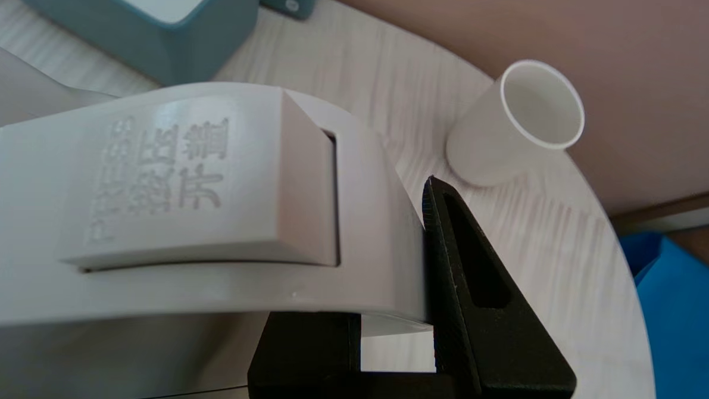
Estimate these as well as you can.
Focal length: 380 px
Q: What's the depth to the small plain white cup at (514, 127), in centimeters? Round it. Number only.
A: 28
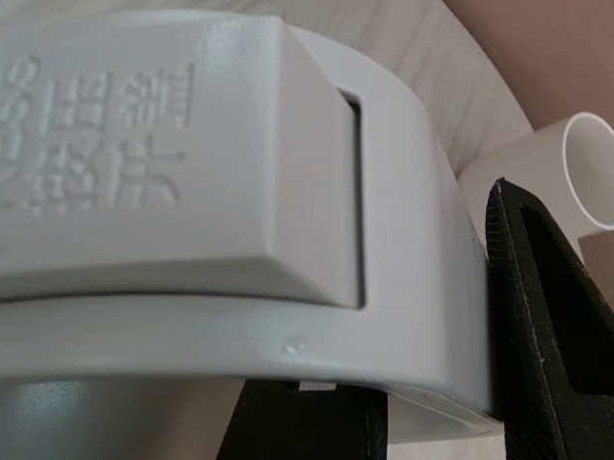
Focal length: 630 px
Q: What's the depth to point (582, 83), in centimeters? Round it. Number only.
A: 49
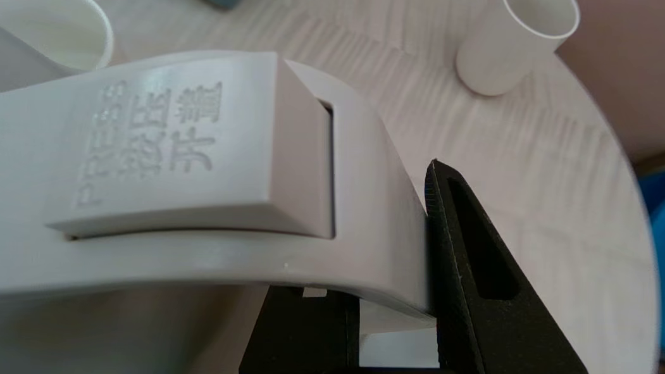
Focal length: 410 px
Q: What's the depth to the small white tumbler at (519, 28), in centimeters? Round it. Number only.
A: 33
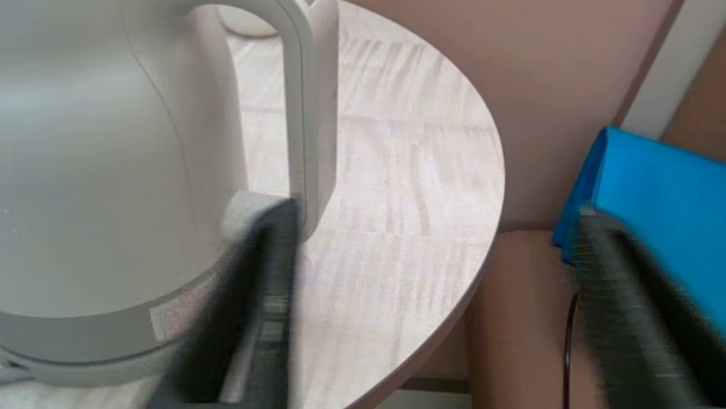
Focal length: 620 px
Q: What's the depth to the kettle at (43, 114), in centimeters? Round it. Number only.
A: 20
